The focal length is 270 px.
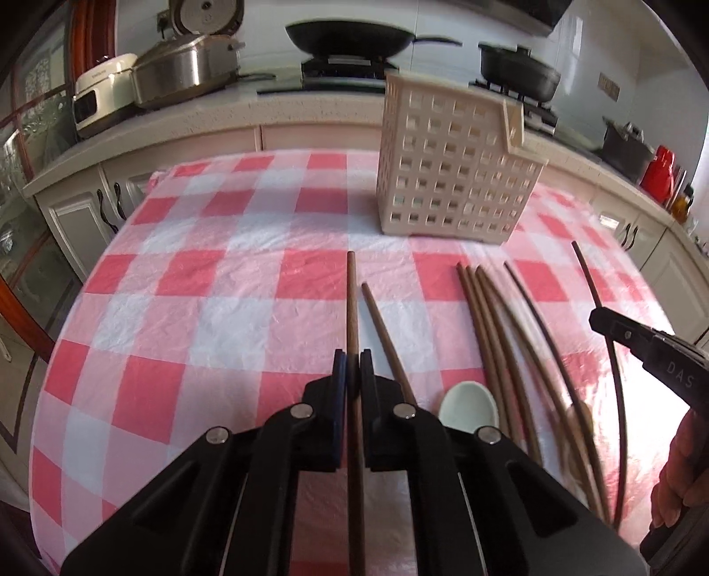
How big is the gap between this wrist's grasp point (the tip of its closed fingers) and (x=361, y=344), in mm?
48

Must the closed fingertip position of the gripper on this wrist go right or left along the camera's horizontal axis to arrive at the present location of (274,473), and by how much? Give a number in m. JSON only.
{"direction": "left", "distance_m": 0.017}

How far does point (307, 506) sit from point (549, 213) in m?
0.475

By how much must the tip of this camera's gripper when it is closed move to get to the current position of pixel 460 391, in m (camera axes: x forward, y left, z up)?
(0.009, -0.061, -0.022)

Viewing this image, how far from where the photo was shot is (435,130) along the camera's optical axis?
0.176 m

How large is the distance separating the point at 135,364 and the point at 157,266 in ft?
0.344

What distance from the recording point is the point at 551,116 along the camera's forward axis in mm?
474

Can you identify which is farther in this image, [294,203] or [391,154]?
[294,203]

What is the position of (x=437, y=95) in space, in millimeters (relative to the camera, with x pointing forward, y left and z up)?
(152, -60, 140)

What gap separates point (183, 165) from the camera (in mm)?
370

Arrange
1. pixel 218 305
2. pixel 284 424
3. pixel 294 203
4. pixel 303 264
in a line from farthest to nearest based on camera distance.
pixel 294 203
pixel 303 264
pixel 218 305
pixel 284 424

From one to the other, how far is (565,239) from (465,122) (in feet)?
0.858

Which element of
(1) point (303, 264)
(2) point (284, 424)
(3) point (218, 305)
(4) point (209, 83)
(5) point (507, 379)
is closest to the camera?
(2) point (284, 424)

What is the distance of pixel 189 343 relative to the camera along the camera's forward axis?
0.167 metres

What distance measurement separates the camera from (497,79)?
1.541 ft

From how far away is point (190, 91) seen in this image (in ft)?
1.424

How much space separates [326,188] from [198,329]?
22.1cm

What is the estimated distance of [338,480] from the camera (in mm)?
120

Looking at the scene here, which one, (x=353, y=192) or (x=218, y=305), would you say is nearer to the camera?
(x=218, y=305)

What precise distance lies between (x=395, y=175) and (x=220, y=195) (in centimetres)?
22.1

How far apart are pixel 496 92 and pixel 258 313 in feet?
2.410

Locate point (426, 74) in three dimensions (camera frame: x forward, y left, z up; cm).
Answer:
(71.1, -25.6, 76.0)

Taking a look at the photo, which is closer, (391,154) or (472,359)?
(472,359)

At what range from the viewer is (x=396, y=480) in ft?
0.399

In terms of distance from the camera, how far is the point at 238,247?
0.234m

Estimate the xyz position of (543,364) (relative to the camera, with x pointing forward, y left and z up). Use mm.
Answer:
(169, -146, -56)

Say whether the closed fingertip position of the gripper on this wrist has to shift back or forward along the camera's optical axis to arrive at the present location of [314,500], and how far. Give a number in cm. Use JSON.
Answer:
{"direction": "back", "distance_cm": 1.9}
